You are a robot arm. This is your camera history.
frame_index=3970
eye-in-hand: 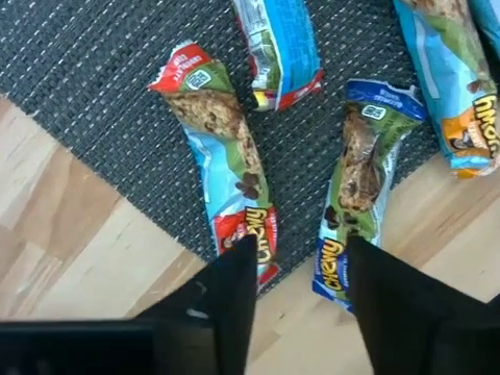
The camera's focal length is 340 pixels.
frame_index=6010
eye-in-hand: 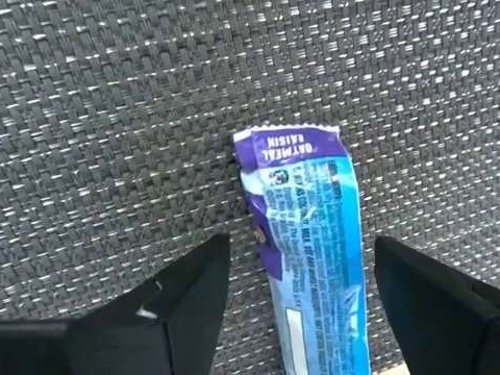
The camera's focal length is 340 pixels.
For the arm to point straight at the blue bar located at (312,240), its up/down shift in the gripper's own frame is 1 cm up.
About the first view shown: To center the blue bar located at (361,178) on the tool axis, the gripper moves 3 cm right and 0 cm up.
